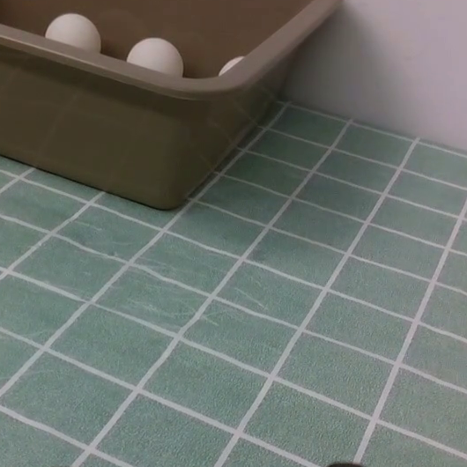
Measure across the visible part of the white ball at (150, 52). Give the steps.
Actual size ~ 3.5 cm
Opposite edges: (133, 47), (182, 62)
Size in pixels = sqrt((182 - 133)**2 + (62 - 47)**2) = 51 px
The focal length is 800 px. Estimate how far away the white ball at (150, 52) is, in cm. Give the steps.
Depth = focal length * actual size / size in pixels = 800 * 3.5 / 51 = 54.9 cm
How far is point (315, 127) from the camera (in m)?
0.562
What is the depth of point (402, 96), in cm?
55.6
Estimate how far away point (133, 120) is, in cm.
41.3
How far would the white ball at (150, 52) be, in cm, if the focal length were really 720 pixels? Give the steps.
Depth = focal length * actual size / size in pixels = 720 * 3.5 / 51 = 49.4 cm
